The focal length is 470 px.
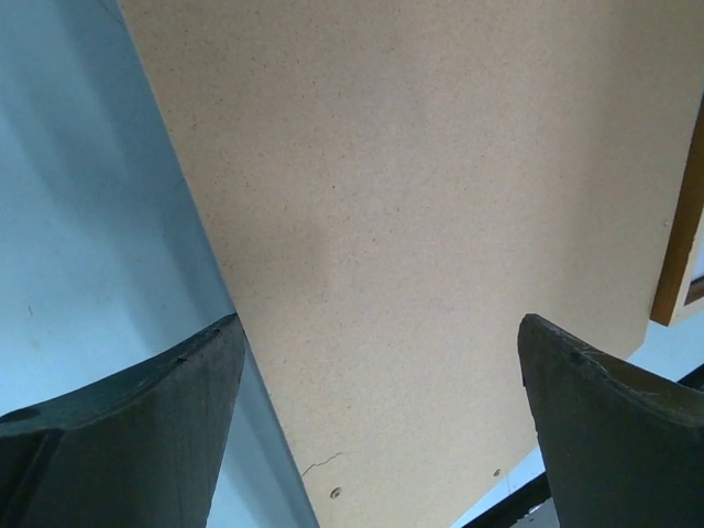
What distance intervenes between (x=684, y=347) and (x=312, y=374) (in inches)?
16.80

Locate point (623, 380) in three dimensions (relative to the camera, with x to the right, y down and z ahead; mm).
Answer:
(52, 22, 86)

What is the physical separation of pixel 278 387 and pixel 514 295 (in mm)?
142

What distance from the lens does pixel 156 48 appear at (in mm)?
133

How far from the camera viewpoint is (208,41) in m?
0.139

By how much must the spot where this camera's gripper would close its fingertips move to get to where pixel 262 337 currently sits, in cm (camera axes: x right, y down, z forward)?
(-4.4, 0.8, 3.2)

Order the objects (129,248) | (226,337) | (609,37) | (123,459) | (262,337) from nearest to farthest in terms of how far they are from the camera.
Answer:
1. (123,459)
2. (226,337)
3. (129,248)
4. (262,337)
5. (609,37)

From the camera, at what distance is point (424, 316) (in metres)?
0.227

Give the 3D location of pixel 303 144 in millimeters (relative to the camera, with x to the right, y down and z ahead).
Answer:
(-16, -41, 164)

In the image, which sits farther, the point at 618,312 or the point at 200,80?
the point at 618,312

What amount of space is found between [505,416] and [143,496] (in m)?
0.263

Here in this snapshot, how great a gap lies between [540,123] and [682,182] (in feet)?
0.592

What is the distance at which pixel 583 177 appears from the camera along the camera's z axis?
25.8 cm

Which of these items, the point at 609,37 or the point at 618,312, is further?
the point at 618,312

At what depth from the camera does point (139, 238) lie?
0.159m

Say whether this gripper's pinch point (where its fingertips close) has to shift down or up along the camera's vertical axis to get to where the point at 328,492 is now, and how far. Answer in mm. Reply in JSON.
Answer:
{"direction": "down", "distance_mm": 92}

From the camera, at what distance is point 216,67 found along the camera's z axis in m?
0.142

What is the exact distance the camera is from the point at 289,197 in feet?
0.554

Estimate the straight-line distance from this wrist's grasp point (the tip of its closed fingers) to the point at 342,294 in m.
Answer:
0.049

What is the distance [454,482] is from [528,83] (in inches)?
9.42

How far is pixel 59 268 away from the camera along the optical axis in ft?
0.496

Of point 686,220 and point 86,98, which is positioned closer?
point 86,98

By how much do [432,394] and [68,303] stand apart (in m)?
0.174

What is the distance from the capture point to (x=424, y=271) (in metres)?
0.216

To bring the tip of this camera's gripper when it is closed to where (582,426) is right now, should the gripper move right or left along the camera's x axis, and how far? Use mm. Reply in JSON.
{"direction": "right", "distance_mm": 38}

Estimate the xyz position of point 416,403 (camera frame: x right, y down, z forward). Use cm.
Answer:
(3.4, 7.3, 24.6)

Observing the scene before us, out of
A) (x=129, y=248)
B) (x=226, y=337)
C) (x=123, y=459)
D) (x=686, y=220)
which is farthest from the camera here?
(x=686, y=220)
